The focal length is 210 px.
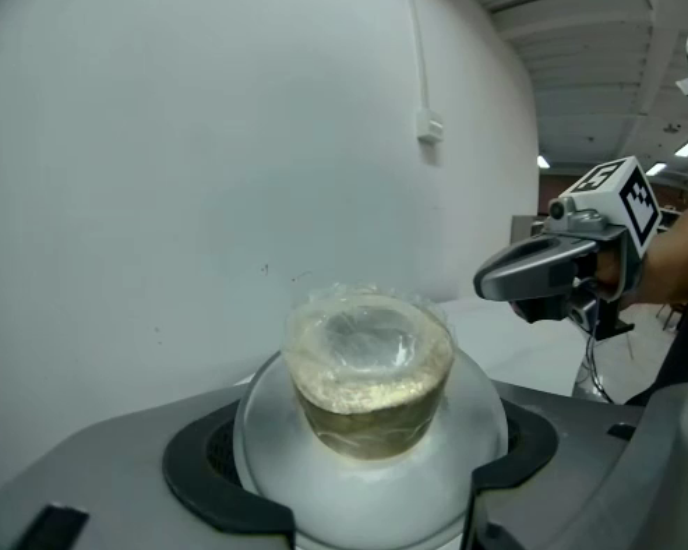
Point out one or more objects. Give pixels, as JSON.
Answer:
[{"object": "container", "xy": [367, 388]}]

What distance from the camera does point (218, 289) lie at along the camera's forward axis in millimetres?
383

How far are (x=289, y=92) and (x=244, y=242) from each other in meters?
0.328

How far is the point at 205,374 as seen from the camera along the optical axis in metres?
0.393

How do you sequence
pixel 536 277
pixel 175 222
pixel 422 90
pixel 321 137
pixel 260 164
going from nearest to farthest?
pixel 536 277, pixel 175 222, pixel 260 164, pixel 321 137, pixel 422 90

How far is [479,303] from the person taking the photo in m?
0.659

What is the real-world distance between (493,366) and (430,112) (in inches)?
28.42

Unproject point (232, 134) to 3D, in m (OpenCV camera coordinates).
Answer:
(-0.212, -0.260, 0.330)

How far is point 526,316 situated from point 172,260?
528 mm

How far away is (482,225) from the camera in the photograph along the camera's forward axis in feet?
2.977

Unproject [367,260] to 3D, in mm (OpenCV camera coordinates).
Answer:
(64, -40, 567)

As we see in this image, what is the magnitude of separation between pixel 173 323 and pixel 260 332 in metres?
0.179

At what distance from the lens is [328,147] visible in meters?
0.435

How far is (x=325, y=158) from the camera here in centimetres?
43.9

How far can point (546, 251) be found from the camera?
0.130 m

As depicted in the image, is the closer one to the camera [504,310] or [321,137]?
[321,137]

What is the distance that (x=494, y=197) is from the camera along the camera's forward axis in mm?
943

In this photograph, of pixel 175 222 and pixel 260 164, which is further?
pixel 260 164
